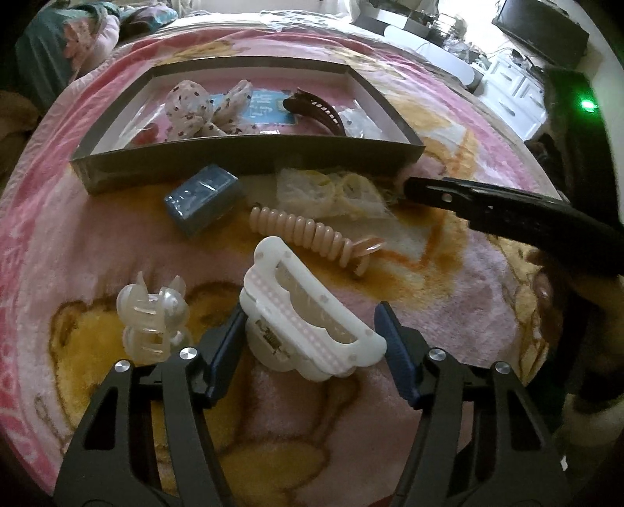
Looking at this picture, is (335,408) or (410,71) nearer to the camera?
(335,408)

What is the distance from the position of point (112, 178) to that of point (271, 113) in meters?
0.17

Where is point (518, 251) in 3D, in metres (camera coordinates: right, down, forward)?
(0.236, 0.003, 0.198)

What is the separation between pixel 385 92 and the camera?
1.136ft

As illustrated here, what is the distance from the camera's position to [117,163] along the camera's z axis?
0.12m

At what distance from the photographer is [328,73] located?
0.29m

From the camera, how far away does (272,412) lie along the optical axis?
0.09m

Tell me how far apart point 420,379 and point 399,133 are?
0.22 meters

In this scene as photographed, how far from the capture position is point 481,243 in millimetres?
187

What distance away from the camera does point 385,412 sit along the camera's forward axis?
10.3 cm

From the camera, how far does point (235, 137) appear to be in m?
0.14

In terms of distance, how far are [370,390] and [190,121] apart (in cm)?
22.2

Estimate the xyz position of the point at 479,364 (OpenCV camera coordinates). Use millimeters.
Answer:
(121, 84, 127)

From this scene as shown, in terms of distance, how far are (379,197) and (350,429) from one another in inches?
6.17

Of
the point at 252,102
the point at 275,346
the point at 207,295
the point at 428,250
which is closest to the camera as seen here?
the point at 275,346

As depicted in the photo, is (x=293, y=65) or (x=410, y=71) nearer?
(x=293, y=65)

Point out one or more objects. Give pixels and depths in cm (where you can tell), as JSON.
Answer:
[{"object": "blue packet", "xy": [203, 199], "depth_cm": 12.2}, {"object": "spotted scrunchie", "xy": [191, 107], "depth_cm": 16.4}, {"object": "shallow box", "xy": [242, 160], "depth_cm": 15.6}, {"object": "yellow scrunchie bag", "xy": [332, 191], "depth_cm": 16.6}, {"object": "pink spiral tie", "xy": [312, 234]}]

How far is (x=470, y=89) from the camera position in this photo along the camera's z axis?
44.74 inches
